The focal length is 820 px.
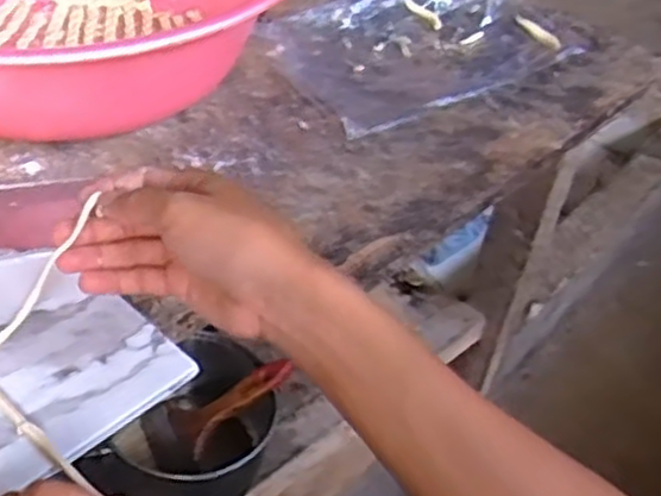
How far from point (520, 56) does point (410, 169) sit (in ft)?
0.771

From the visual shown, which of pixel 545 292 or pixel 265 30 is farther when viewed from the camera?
pixel 545 292

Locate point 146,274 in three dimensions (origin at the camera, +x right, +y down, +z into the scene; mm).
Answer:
(-100, 14, 435)

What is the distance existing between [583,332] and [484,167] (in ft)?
4.198

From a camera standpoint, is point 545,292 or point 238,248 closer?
point 238,248

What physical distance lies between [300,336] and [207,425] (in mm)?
429

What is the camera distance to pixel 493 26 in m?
0.864

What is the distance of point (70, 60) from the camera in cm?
58.0

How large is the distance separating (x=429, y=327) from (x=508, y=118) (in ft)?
1.229

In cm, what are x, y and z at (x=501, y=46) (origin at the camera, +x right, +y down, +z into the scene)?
(16.0, -19.5, 83.9)

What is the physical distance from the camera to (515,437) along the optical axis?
0.379 m

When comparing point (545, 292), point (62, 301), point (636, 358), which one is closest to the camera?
point (62, 301)

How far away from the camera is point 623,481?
1.713 meters

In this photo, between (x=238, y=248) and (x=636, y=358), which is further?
(x=636, y=358)

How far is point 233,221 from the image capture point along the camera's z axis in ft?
1.259

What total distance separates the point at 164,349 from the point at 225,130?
251 mm

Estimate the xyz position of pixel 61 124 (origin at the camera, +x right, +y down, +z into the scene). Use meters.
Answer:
(-0.212, -0.097, 0.623)

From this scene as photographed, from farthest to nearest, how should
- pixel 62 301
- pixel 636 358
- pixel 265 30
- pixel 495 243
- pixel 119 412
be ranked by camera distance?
pixel 636 358 → pixel 495 243 → pixel 265 30 → pixel 62 301 → pixel 119 412

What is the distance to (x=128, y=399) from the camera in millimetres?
447

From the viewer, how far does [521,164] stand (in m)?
0.694

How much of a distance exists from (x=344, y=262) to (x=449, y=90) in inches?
10.06

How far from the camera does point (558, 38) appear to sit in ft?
2.747

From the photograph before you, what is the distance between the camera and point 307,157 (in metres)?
0.656
